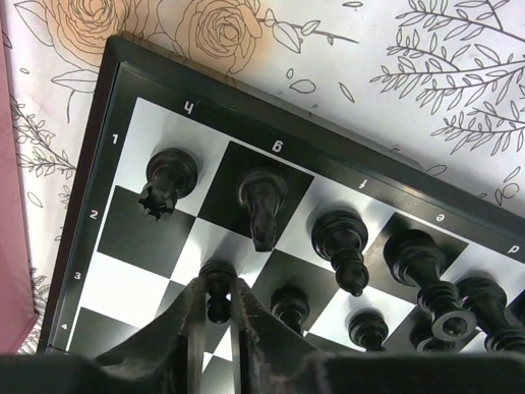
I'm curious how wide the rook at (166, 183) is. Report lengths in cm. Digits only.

1.6

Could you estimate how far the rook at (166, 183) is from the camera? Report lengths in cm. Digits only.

11.8

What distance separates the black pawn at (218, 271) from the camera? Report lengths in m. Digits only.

0.155

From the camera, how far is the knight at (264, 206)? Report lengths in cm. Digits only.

12.1

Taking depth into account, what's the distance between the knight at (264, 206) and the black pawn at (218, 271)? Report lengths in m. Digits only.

0.043

